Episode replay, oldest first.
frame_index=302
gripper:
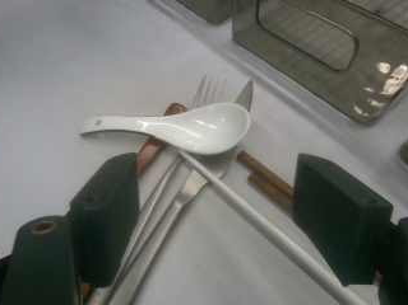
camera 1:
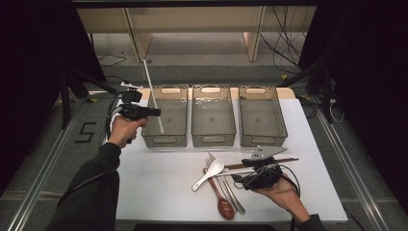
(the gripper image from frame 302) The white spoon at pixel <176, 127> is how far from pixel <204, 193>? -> roughly 0.052 metres
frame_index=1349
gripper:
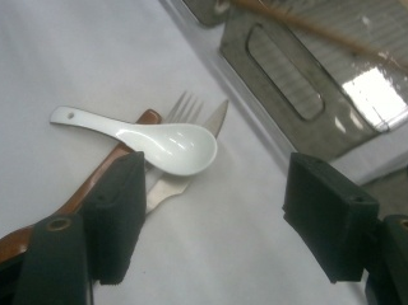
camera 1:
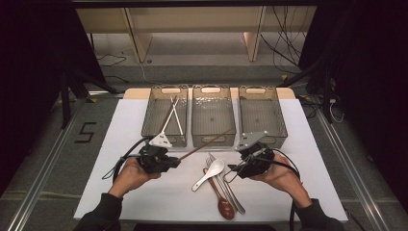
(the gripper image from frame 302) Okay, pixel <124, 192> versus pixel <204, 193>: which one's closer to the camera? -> pixel <124, 192>
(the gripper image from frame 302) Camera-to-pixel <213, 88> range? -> roughly 0.240 metres
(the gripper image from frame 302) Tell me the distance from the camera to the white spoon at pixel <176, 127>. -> roughly 0.202 metres
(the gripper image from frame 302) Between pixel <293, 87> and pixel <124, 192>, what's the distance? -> roughly 0.196 metres
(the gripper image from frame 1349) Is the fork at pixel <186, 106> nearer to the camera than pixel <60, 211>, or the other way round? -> pixel <60, 211>
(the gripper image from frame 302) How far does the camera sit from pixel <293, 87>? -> roughly 0.236 metres
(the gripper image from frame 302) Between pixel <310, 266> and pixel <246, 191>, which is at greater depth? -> pixel <246, 191>
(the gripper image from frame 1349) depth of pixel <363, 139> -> roughly 0.183 metres
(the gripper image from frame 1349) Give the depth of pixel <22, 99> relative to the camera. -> roughly 0.219 metres
